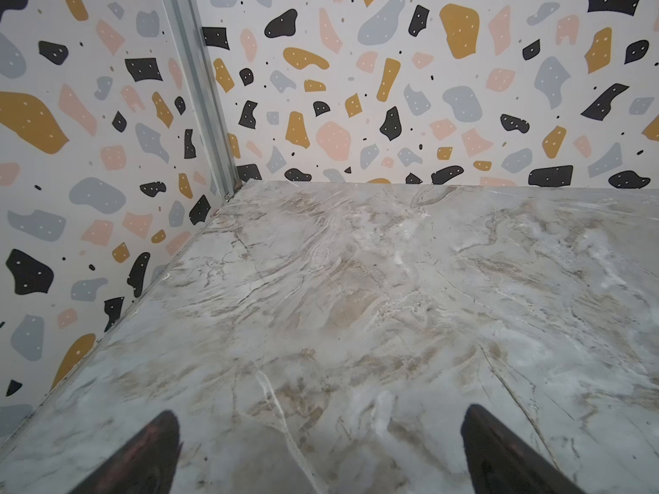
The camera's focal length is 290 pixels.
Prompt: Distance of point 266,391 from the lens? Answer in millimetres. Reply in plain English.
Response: Somewhere near 209 millimetres.

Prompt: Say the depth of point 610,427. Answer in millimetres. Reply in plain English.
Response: Maybe 180 millimetres.

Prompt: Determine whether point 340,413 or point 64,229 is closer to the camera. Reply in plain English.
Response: Point 340,413, it seems.

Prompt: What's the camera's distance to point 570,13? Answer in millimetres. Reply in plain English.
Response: Point 570,13 sits about 350 millimetres away.

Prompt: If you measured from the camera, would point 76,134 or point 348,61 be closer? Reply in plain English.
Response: Pretty sure it's point 76,134.

